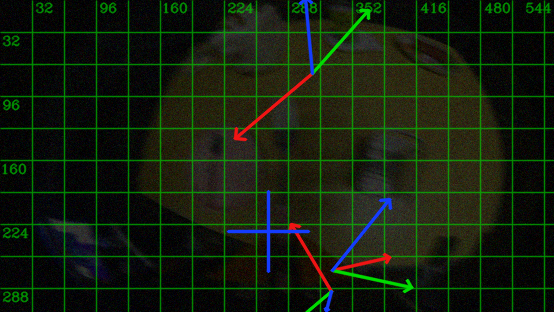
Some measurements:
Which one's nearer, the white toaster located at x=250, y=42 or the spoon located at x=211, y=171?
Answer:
the white toaster
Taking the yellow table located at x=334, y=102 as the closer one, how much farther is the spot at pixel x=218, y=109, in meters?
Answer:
0.110 meters
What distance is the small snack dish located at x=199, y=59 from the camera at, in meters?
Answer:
0.552 meters
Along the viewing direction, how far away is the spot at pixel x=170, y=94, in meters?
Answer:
0.571 meters
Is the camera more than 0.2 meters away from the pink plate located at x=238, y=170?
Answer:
yes
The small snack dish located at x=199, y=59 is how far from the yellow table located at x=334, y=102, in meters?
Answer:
0.585 meters
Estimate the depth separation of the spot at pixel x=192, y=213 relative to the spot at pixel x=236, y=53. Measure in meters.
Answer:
0.077 meters
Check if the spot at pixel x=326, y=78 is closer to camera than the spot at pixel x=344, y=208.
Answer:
no
